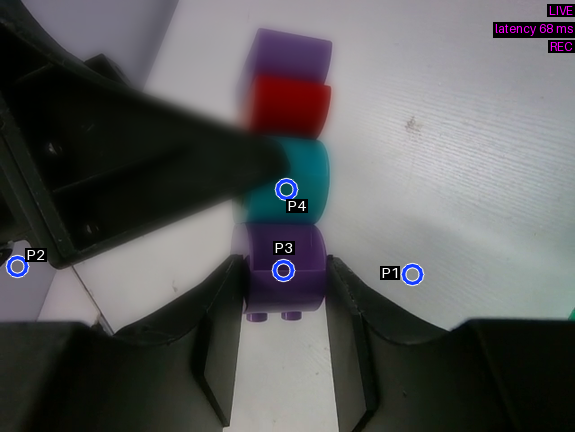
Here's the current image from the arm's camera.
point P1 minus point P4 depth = 0.159m
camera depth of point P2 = 0.650m
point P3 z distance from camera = 0.136m
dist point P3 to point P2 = 0.717m
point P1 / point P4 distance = 0.201m
